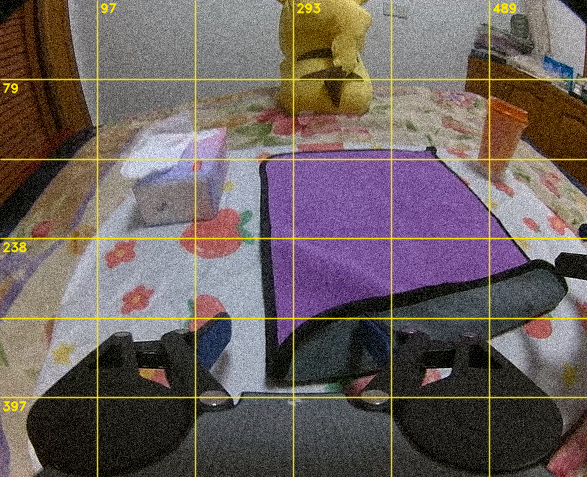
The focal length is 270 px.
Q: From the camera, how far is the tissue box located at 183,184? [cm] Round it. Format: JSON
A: {"estimate_cm": 26}
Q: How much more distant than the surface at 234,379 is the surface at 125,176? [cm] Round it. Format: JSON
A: {"estimate_cm": 7}
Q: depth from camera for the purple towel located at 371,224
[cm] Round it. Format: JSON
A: {"estimate_cm": 27}
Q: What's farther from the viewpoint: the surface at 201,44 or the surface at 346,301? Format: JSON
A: {"estimate": "surface at 201,44"}
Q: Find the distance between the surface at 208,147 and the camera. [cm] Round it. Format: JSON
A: {"estimate_cm": 30}
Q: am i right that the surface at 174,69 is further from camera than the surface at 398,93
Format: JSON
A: {"estimate": true}
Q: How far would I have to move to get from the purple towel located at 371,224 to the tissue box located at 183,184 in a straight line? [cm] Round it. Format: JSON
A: {"estimate_cm": 20}
